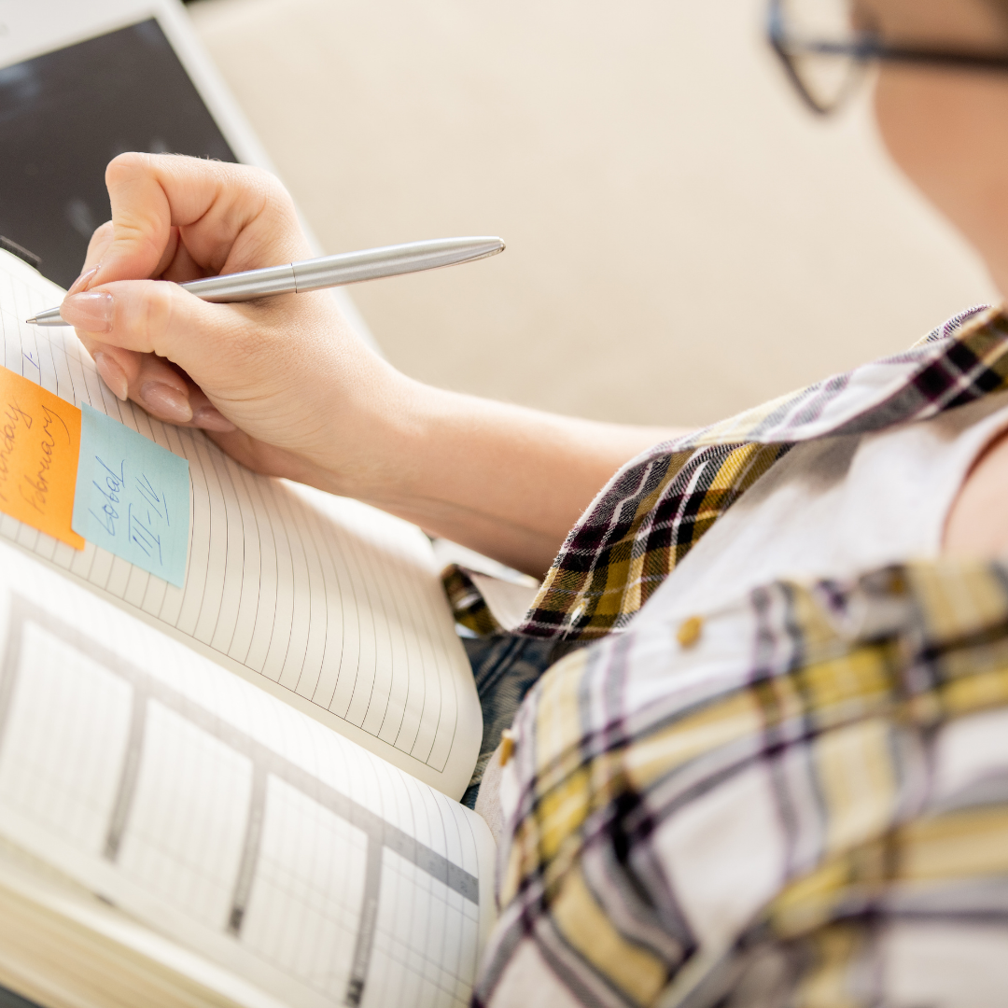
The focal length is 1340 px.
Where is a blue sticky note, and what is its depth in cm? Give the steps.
Location: (131, 496)
Edges: (83, 405), (179, 587)
Apparent size = sqrt((179 - 83)^2 + (587 - 405)^2) = 206 px
Actual size ≈ 5.7 cm
Distance = focal length * actual size / apparent size = 1340 * 5.7 / 206 = 37.1 cm
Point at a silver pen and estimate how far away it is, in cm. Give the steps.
Location: (332, 270)
Edges: (30, 318), (502, 242)
Apparent size = sqrt((502 - 30)^2 + (318 - 242)^2) = 478 px
Actual size ≈ 14.3 cm
Distance = focal length * actual size / apparent size = 1340 * 14.3 / 478 = 40.1 cm
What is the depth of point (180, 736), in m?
0.327
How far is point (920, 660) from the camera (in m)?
0.310
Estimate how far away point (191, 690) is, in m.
0.336
